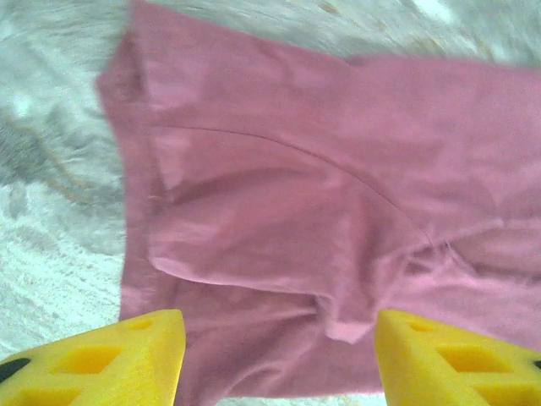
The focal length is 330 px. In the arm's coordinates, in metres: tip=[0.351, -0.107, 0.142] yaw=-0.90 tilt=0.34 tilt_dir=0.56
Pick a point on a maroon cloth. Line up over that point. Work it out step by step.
Maroon cloth: pixel (313, 192)
Going straight down, the gripper lands at: (272, 240)
Gap right in the picture ~ 0.027 m
Gap up in the picture ~ 0.028 m
Picture right, in the arm's axes = (cos(yaw), sin(yaw)) = (cos(-0.90), sin(-0.90)) = (0.622, -0.783)
Picture up, in the arm's axes = (-sin(yaw), cos(yaw)) = (0.783, 0.622)
Move = gap right * picture right + gap up * picture up = 0.027 * (0.622, -0.783) + 0.028 * (0.783, 0.622) = (0.039, -0.004) m
Goal = tip + move = (0.351, -0.107) + (0.039, -0.004) = (0.390, -0.111) m
Distance to move = sqrt(0.039**2 + (-0.004)**2) = 0.039 m
Already lined up (within 0.02 m)? 0.039 >= 0.02, so no
